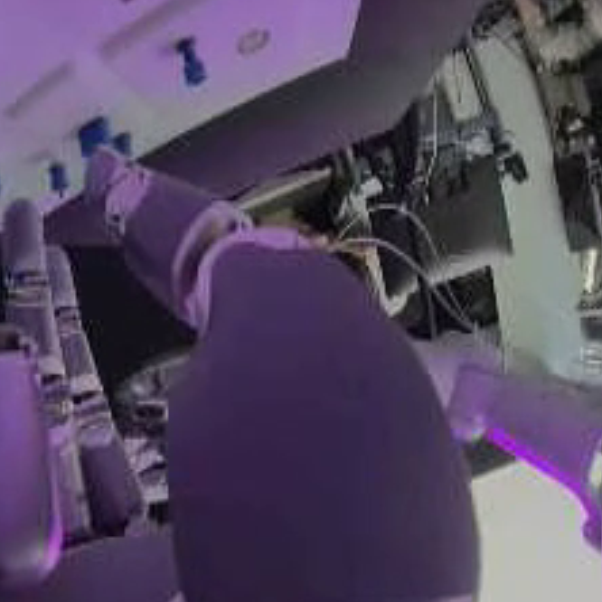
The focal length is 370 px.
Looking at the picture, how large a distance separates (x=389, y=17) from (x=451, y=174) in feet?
4.660

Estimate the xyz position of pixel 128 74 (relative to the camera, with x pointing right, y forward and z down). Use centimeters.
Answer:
(-9.5, 18.7, -11.2)

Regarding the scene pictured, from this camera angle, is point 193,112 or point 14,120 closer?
point 14,120

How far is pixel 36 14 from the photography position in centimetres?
10.9

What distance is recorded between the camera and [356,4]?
0.235m

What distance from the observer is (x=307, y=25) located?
23.5 cm

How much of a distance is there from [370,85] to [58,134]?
34.6 centimetres

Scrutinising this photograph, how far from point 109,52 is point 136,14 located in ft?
0.088

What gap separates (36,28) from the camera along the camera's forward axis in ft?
0.377

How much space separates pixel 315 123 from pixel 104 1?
369 millimetres

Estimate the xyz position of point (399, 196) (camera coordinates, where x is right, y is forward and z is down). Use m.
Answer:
(0.226, 0.821, -0.181)

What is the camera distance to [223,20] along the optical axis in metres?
0.185

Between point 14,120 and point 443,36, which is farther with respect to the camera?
point 443,36

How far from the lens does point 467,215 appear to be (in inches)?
61.50

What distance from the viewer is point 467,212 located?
1.561 meters

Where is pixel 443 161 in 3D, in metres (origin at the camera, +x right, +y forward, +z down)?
(0.629, 1.540, -0.461)

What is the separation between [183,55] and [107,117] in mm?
74

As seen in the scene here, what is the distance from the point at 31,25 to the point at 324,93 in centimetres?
31.8

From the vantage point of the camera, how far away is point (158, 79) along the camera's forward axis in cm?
21.0

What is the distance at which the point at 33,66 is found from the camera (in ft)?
0.438
